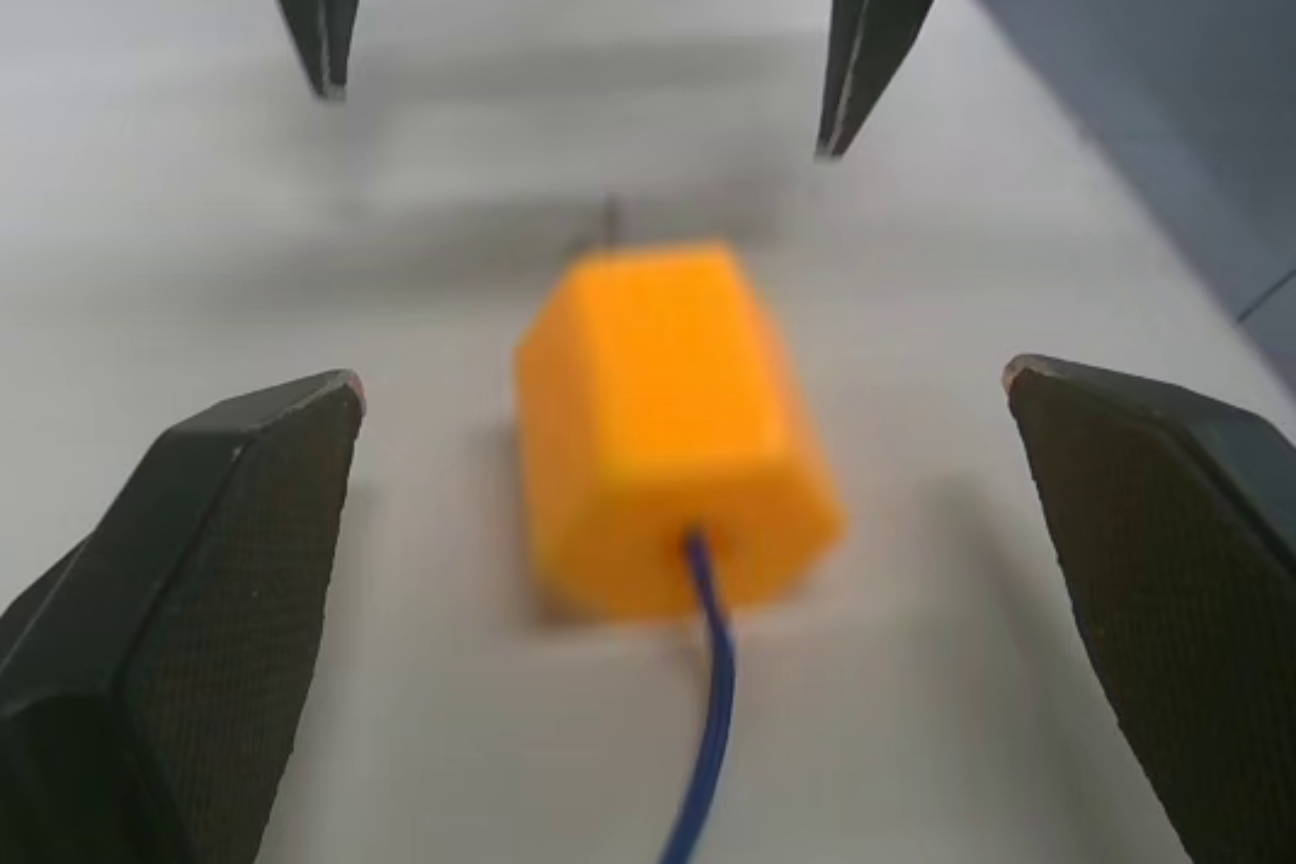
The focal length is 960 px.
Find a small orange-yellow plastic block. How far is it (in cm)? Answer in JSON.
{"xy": [666, 430], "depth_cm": 9.3}
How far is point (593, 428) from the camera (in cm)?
9.5
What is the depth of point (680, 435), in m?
0.092
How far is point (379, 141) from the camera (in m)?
0.172
